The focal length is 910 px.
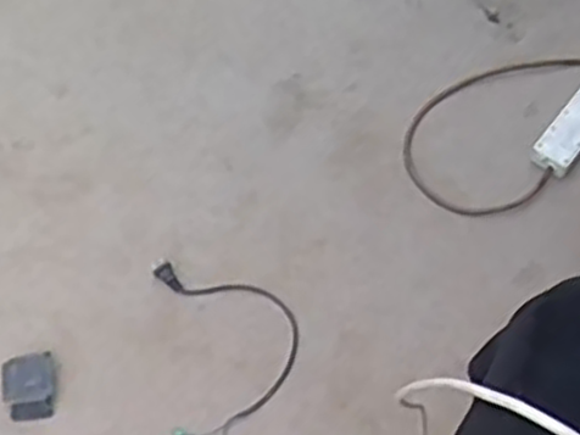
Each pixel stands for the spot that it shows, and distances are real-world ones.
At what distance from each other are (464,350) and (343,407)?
0.18 m

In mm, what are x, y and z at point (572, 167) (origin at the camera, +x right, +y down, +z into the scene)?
(428, -78, 1345)

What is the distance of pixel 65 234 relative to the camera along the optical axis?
4.437 ft

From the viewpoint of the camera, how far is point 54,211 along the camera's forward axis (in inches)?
54.04

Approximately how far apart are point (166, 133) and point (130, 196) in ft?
0.38

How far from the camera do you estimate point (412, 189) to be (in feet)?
4.36

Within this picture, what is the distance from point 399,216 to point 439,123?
16.8cm

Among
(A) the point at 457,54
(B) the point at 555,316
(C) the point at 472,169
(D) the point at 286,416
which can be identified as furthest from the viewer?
(A) the point at 457,54

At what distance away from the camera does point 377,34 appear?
1515 mm

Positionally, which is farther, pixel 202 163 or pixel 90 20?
pixel 90 20

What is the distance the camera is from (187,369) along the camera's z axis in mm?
1220

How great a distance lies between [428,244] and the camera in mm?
1278

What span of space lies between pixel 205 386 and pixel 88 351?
16.4cm

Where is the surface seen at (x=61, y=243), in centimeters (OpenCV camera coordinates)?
(-31.2, 3.9, 134.8)

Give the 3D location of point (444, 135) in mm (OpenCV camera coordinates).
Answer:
(232, -123, 1358)

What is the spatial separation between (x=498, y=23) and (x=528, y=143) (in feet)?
0.82

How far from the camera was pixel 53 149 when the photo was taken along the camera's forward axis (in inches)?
56.02

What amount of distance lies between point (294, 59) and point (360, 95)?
0.382 ft

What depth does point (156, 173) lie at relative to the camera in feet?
4.49

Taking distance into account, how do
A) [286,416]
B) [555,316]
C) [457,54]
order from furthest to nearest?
1. [457,54]
2. [286,416]
3. [555,316]

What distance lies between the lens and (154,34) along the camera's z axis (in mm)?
1521

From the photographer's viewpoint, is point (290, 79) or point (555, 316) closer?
point (555, 316)

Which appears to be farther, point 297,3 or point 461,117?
point 297,3
